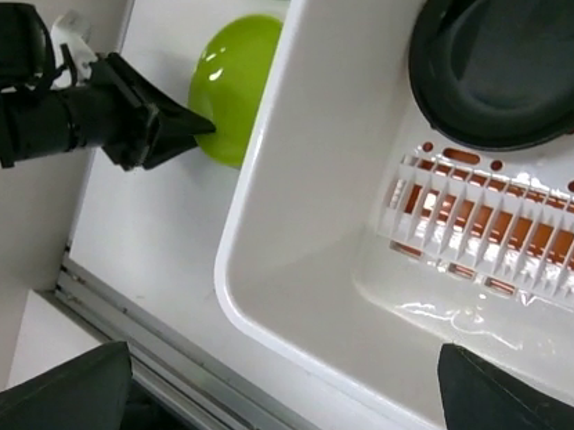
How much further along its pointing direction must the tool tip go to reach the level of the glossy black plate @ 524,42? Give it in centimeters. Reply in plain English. 28.6 cm.
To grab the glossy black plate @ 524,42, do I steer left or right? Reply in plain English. For the glossy black plate @ 524,42, it's right.
